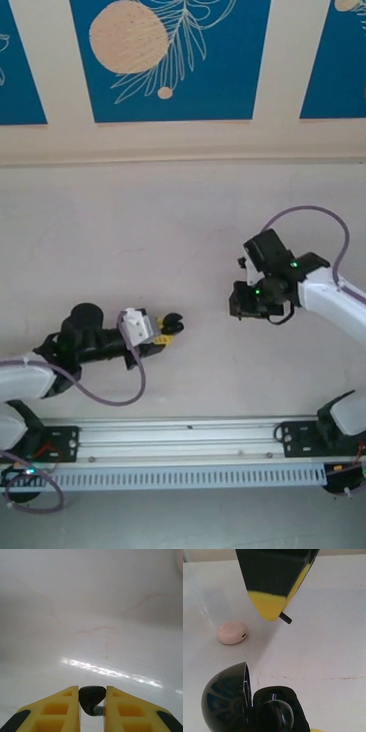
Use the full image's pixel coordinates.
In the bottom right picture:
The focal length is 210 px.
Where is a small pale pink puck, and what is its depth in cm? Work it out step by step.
Position in the image: (232, 632)
Endpoints: (216, 632), (247, 632)
Size in the image = 247 - 216 = 31 px
True size ≈ 4.8 cm
Distance = focal length × true size / size in the image = 210 × 4.8 / 31 = 32.5 cm
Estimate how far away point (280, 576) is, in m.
0.169
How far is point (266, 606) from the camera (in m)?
0.190
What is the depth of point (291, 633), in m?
0.331
